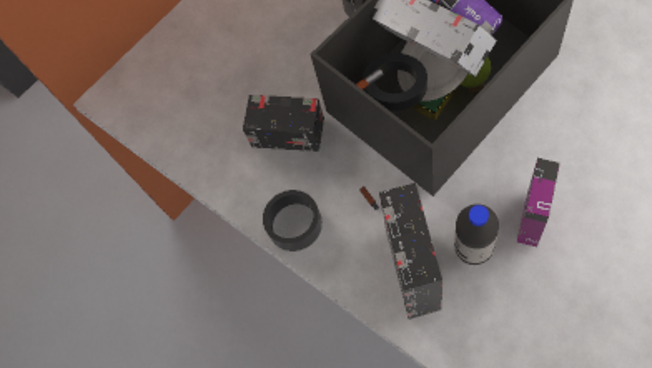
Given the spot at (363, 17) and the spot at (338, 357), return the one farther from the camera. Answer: spot at (338, 357)
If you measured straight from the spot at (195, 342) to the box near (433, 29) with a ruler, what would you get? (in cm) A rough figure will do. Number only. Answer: 113
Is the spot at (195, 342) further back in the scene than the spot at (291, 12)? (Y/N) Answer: Y
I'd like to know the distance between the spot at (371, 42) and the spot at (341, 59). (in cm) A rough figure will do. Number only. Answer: 8
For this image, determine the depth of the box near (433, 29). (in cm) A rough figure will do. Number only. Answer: 129
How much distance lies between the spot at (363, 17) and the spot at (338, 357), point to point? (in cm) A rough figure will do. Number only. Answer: 97
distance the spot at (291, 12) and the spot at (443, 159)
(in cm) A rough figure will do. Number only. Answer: 49
